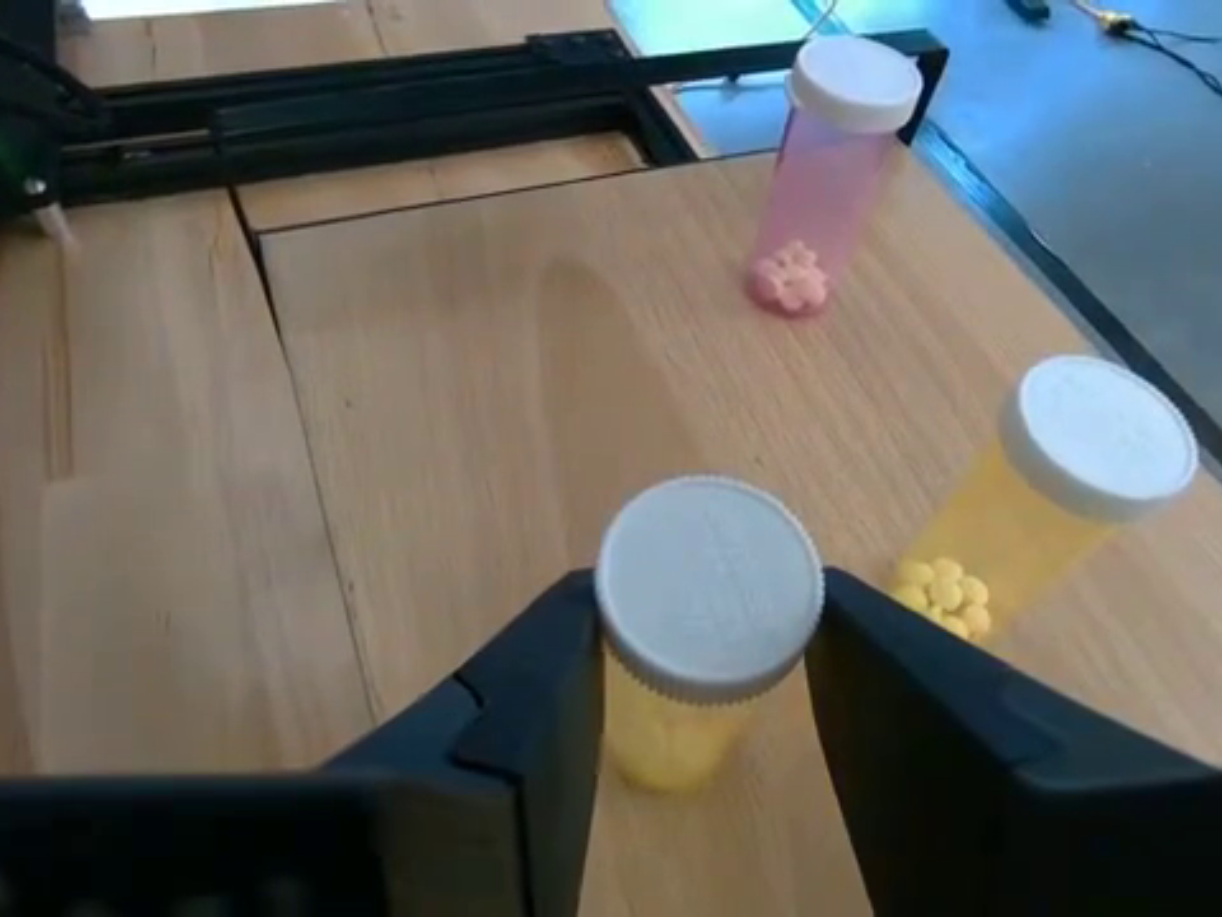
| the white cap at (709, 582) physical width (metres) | 0.03 |
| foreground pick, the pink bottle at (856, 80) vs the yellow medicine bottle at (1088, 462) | yellow medicine bottle |
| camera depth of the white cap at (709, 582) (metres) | 0.10 |
